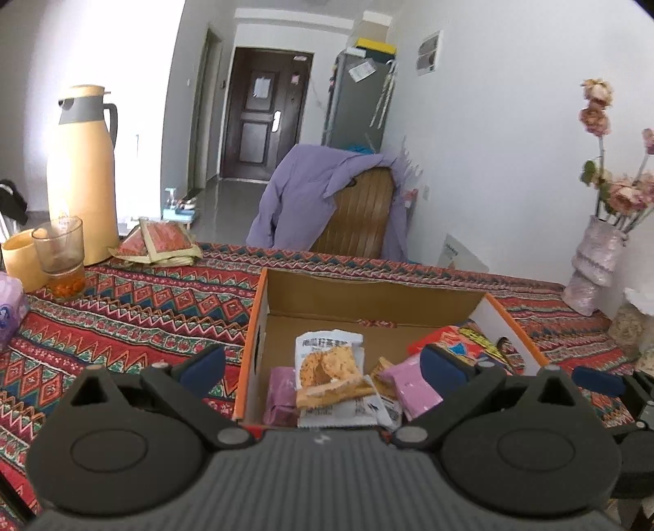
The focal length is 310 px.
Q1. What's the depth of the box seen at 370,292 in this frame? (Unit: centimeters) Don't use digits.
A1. Forty centimetres

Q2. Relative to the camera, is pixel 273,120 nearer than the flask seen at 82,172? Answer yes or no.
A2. No

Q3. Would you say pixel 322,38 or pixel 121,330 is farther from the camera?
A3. Pixel 322,38

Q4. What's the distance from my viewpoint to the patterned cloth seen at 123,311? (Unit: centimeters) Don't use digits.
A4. Thirty-five centimetres

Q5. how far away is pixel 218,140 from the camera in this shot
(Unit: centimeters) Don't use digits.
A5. Three hundred ninety-eight centimetres

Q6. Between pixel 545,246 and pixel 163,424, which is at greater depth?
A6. Pixel 545,246

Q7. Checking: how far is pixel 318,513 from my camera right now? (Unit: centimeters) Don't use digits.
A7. Four centimetres

